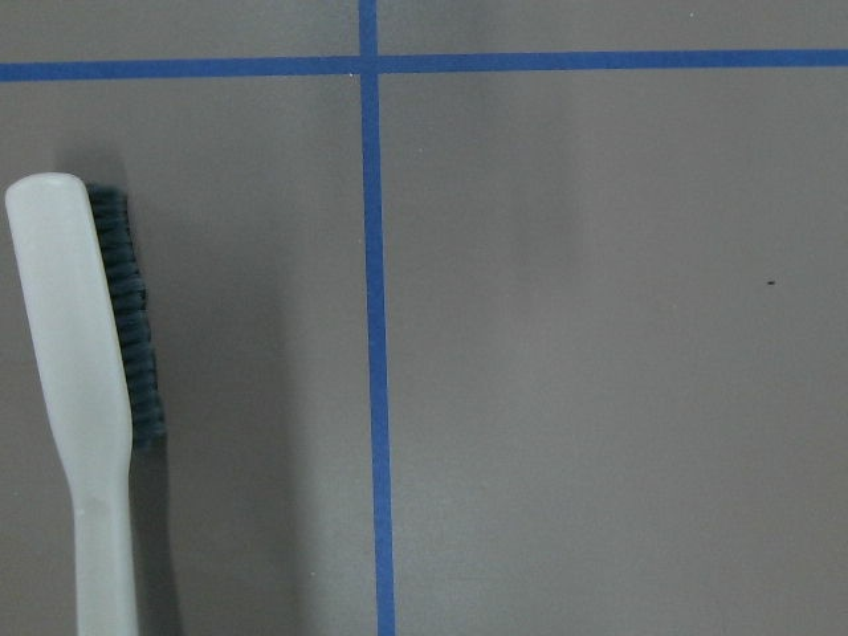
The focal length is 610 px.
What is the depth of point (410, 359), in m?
0.349
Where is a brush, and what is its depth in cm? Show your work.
Location: (77, 268)
Opposite edges: (48, 411), (157, 393)
Span in the image = √((157 - 48)² + (411 - 393)²) = 110 px
Physical span ≈ 5.7 cm
Depth = focal length · physical span / span in the image = 610 · 5.7 / 110 = 31.6 cm
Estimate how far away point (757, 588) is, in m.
0.359
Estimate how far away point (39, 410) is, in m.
0.342
